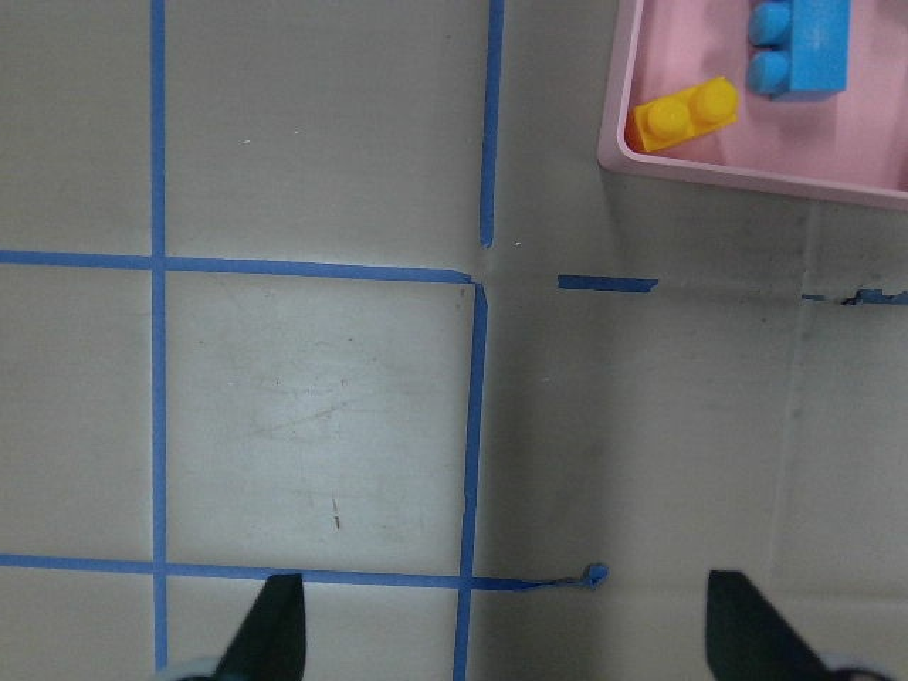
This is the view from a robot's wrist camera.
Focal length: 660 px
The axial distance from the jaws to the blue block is 30.0 cm.
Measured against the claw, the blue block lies right.
